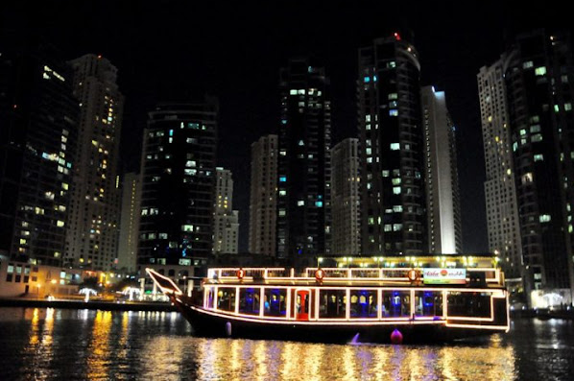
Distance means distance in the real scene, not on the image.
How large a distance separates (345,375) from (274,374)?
3.51 metres

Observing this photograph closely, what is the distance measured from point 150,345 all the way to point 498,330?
26483 millimetres

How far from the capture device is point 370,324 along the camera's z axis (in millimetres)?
38656

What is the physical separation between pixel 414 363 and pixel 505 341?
21.8 meters

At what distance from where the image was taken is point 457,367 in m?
28.3

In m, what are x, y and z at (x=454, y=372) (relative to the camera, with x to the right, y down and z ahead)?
(8.95, 9.77, 26.30)

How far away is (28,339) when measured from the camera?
37278mm

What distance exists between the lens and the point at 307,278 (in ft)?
137

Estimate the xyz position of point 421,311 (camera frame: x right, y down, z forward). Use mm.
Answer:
(10956, 9863, 39999)

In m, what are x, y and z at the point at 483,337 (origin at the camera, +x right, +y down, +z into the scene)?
(19.97, 14.99, 50.11)

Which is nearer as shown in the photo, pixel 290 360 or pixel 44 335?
pixel 290 360

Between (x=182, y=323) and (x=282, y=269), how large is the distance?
24300mm

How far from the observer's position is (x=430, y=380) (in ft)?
78.4

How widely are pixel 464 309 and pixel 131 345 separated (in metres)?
26.0

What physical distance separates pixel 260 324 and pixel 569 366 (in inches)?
863

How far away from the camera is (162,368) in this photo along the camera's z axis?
84.9ft

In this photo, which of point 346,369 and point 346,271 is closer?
point 346,369

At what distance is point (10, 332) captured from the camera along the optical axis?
138 ft

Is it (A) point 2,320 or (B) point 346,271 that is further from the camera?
(A) point 2,320

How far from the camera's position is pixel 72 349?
106 ft

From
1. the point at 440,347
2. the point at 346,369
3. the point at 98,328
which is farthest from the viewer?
the point at 98,328

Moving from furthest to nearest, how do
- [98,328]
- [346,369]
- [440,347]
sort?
[98,328] → [440,347] → [346,369]

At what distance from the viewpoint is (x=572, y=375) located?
86.1 feet
